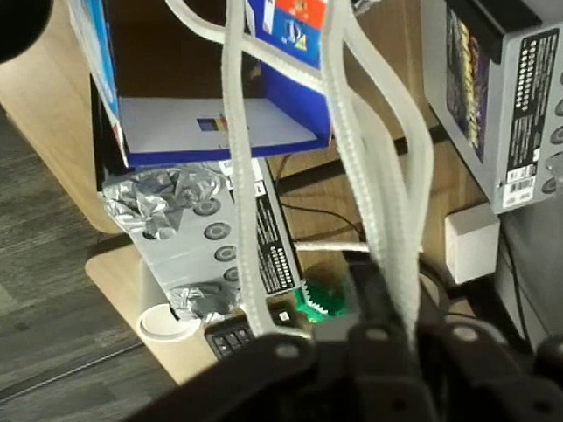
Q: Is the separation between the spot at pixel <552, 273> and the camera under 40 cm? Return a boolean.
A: False
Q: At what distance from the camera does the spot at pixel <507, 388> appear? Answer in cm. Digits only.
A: 10.2
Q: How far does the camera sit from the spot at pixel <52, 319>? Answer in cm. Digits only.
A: 217.4
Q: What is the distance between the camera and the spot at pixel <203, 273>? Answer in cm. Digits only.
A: 64.6
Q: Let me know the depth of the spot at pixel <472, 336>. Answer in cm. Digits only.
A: 12.7
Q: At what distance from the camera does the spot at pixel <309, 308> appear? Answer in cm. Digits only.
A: 104.4
